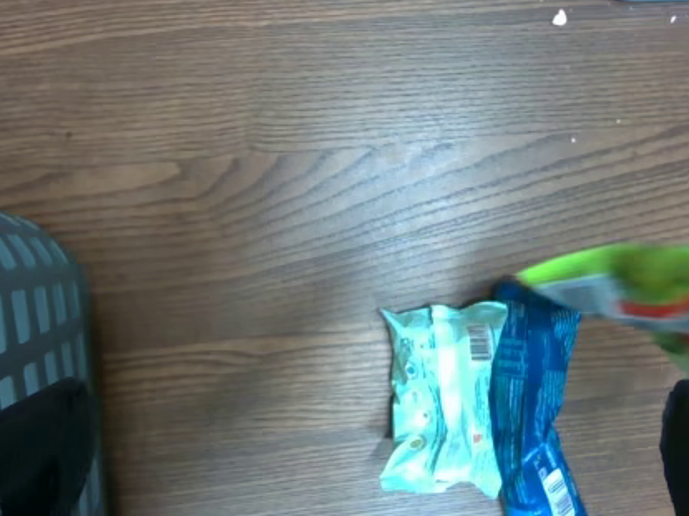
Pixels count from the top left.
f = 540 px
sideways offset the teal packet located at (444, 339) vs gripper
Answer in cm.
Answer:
4.8 cm right
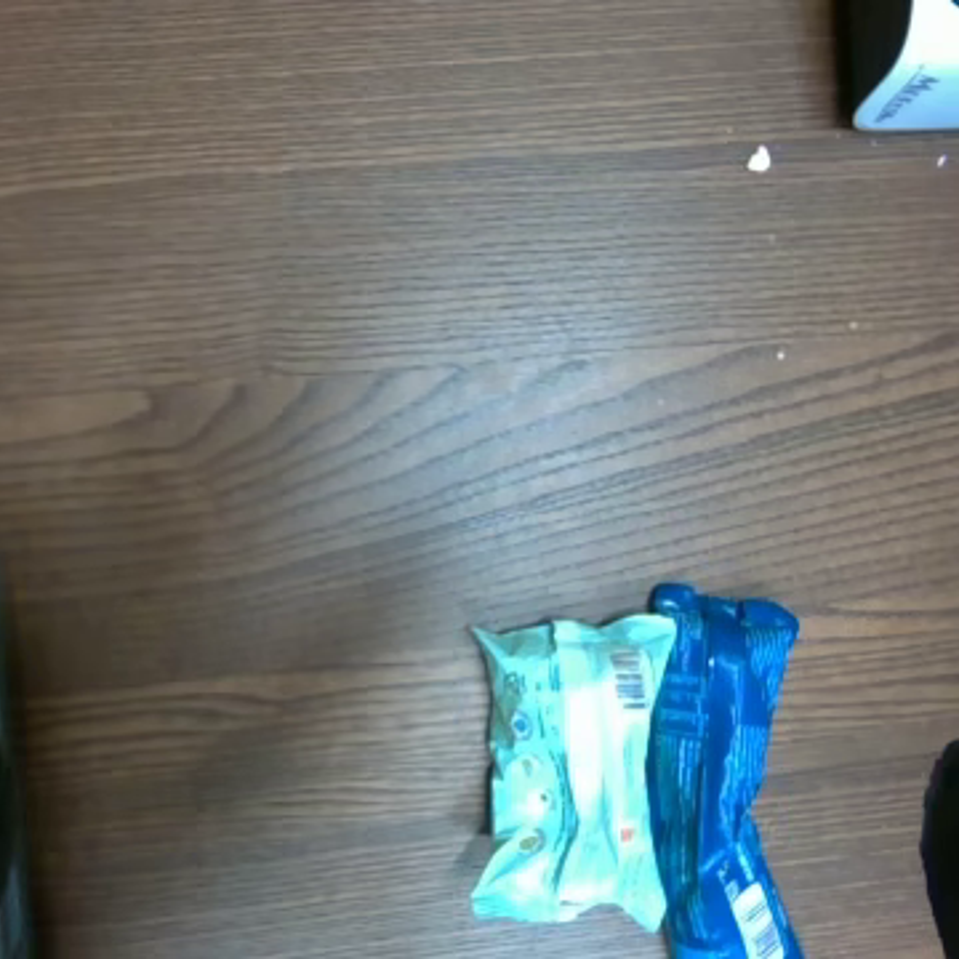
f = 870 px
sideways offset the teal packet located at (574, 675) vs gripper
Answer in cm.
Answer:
4.8 cm right
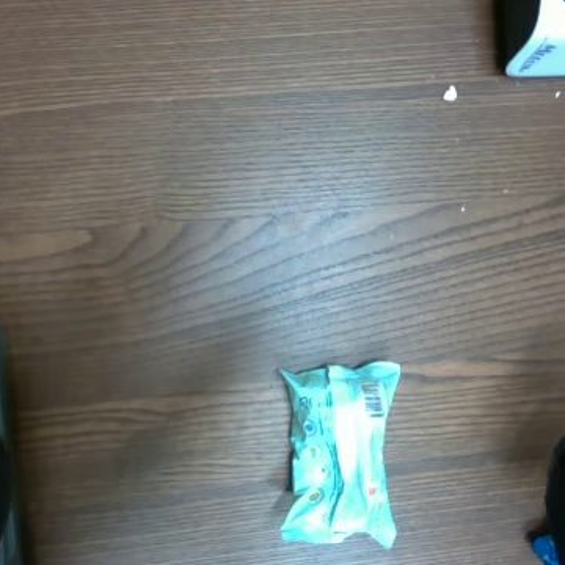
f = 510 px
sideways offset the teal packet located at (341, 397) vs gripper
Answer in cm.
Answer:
4.8 cm right
